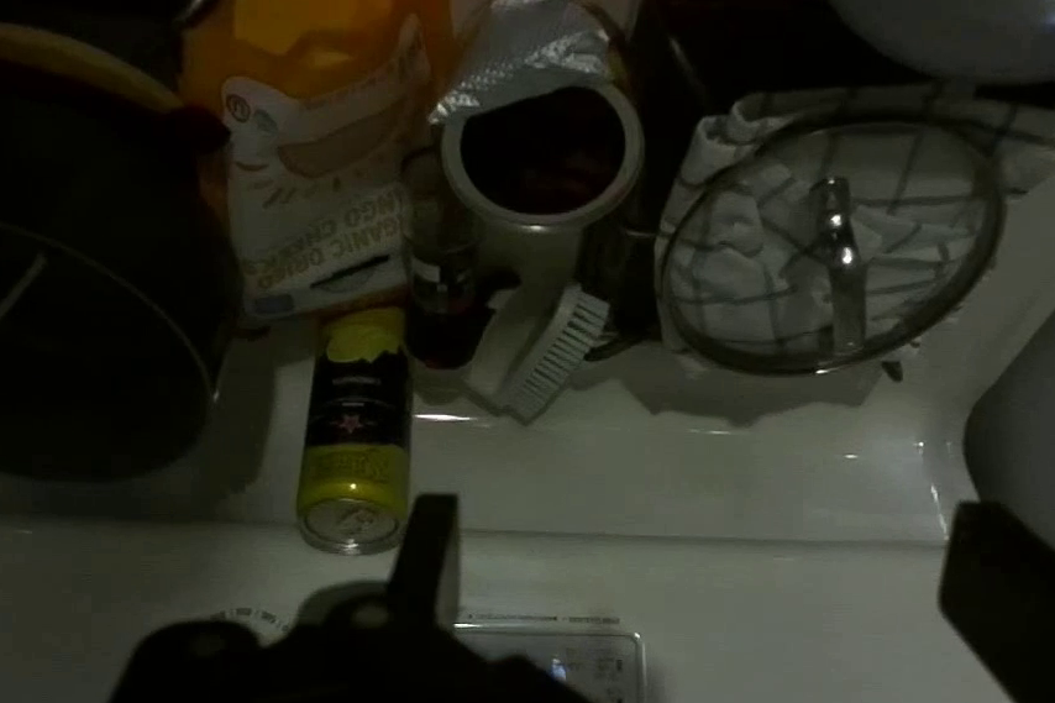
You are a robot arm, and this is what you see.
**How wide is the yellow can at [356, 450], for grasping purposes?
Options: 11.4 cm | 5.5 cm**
5.5 cm

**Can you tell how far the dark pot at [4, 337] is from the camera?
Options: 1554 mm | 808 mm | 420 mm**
420 mm

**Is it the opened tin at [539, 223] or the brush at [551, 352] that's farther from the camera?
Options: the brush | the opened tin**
the brush

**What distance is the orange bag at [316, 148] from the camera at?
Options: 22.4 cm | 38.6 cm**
38.6 cm

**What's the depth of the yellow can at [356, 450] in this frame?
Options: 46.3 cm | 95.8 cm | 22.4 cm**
46.3 cm

